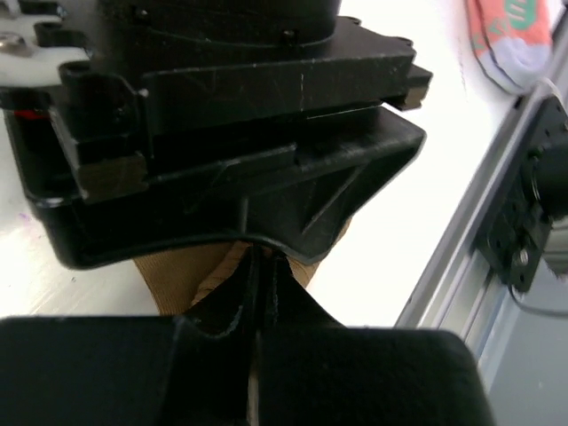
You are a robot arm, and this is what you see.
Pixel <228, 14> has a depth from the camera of 62 millimetres.
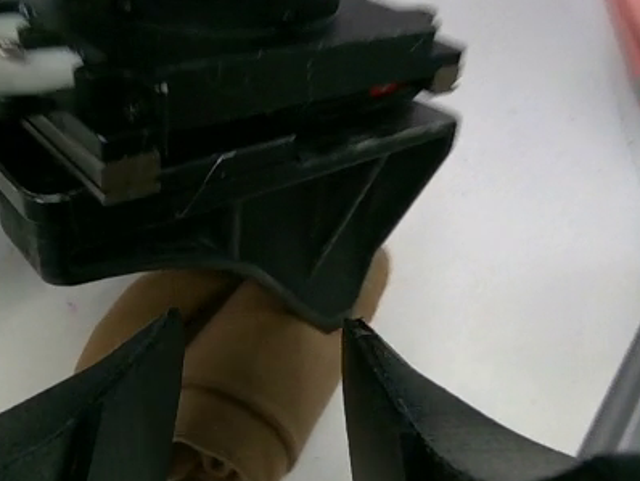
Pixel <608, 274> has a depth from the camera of 317 millimetres.
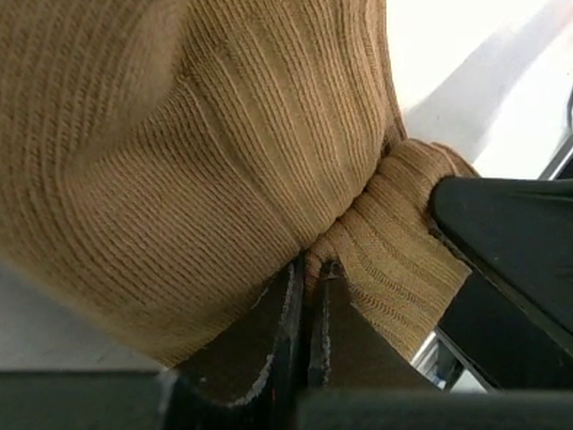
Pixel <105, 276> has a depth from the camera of 98 millimetres.
